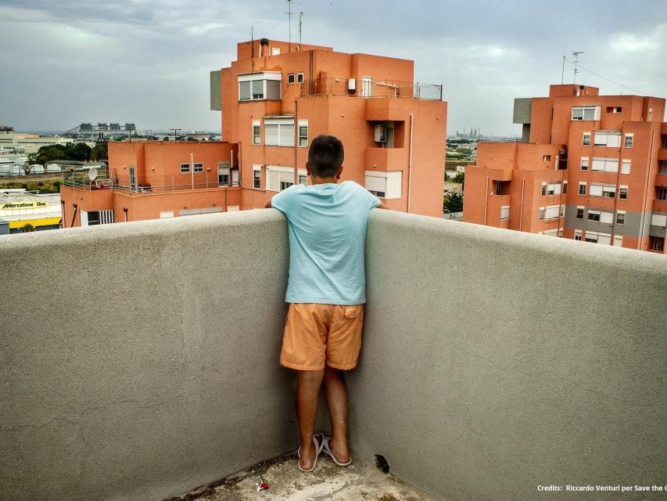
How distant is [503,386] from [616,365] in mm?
508

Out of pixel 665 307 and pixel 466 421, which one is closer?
pixel 665 307

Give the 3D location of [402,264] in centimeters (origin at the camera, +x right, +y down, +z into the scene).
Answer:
(35, 7, 286)

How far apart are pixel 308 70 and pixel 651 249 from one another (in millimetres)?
30419

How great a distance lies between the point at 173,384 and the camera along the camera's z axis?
2.75 metres

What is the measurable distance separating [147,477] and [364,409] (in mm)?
1213

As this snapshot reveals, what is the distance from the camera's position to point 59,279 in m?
2.33

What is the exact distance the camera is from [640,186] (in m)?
37.8

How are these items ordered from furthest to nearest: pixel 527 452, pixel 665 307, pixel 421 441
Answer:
pixel 421 441 → pixel 527 452 → pixel 665 307

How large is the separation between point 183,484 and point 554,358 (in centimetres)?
193

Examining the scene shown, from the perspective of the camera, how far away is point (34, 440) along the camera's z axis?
234cm

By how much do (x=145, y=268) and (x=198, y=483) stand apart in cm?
119

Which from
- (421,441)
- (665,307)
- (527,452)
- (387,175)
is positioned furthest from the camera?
(387,175)

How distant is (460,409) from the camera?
2.62m

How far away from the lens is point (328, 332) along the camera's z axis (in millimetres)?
3053

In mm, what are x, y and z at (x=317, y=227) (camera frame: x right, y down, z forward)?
(-87, -122, 2971)

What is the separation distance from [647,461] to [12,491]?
2464mm

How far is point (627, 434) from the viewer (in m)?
2.02

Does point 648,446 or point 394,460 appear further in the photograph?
point 394,460

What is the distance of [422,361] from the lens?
9.19 ft

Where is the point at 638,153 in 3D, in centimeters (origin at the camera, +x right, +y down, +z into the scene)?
(2032, -644, 3733)

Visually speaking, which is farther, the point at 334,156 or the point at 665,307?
the point at 334,156

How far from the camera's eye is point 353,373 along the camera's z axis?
3.28 metres
